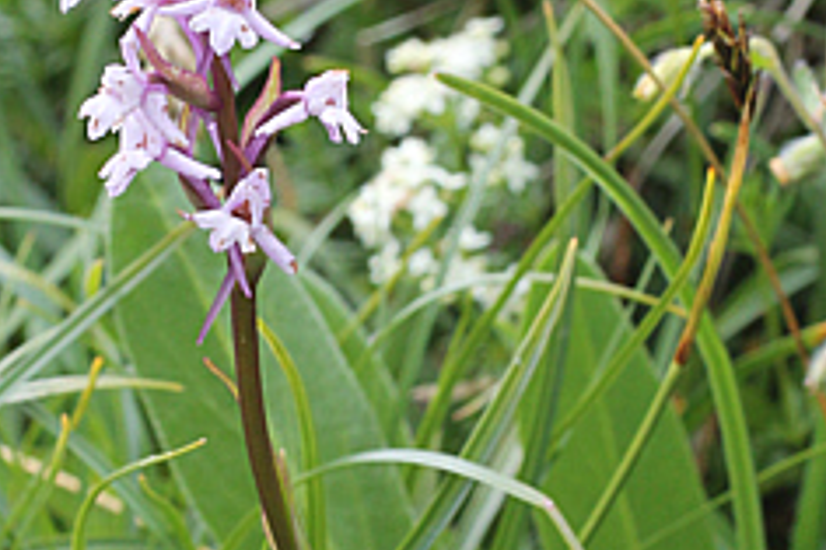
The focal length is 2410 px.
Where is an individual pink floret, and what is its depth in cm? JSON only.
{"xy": [232, 12], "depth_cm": 19.9}
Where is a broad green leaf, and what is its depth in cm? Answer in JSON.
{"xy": [225, 450], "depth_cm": 28.6}
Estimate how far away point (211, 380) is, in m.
0.287
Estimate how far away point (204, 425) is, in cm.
28.7
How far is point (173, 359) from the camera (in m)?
0.289
